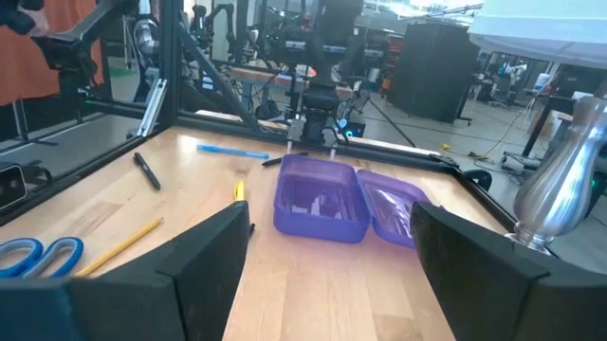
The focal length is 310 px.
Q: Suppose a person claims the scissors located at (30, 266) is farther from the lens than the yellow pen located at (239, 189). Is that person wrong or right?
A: wrong
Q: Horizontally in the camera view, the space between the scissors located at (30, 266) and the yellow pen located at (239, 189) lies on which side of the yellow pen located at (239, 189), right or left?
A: left
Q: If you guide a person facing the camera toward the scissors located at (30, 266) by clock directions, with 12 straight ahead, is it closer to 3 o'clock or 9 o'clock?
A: 3 o'clock
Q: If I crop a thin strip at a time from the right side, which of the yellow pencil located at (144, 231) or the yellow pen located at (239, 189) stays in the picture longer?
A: the yellow pencil
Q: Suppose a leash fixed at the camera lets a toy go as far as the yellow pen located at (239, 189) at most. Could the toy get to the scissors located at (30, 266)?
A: yes
